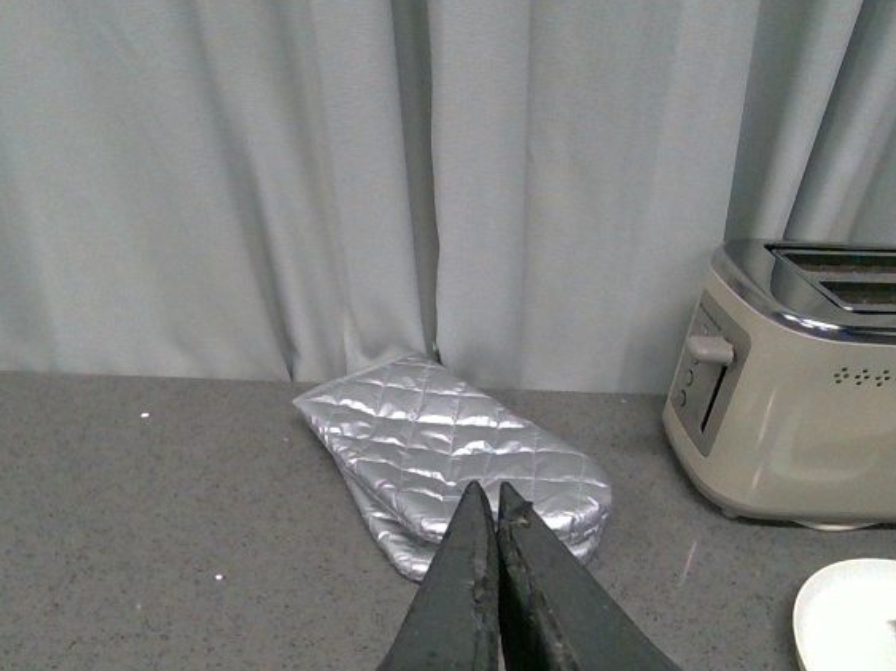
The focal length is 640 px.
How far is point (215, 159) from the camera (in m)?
0.553
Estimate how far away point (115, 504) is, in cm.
51.4
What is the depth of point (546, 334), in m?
0.647
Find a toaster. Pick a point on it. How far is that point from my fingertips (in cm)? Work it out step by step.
Where the fingertips would meet: pixel (484, 501), depth ≈ 10.2 cm
Toaster: pixel (796, 407), depth ≈ 44.5 cm
Forward = object depth - fingertip depth = 44.5 - 10.2 = 34.3 cm
Right of the fingertips ≈ 25.6 cm
Down from the fingertips ≈ -0.3 cm
Total distance = √(forward² + right² + down²) = √(34.3² + 25.6² + (-0.3)²) = 42.8 cm
